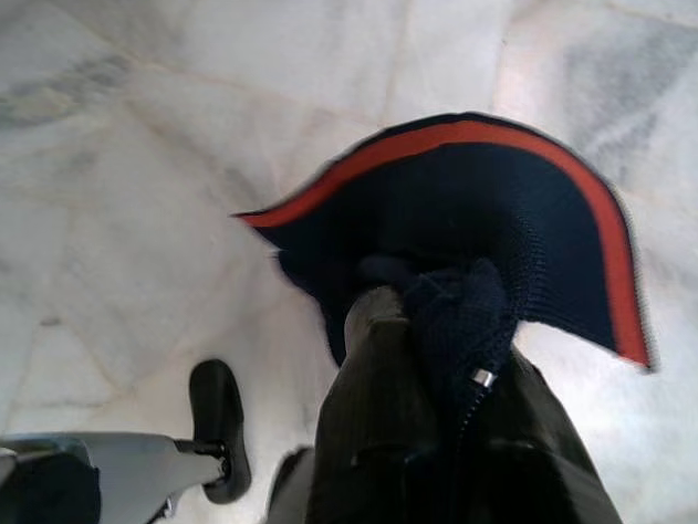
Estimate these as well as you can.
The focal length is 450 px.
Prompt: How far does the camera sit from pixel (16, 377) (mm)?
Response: It's roughly 701 mm from the lens.

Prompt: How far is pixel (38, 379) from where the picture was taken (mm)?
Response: Depth: 697 mm.

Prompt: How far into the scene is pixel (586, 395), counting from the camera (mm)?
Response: Around 618 mm.

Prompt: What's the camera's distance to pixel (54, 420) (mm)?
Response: About 693 mm from the camera.

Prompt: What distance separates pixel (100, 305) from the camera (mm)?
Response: The camera is 684 mm from pixel (100, 305).

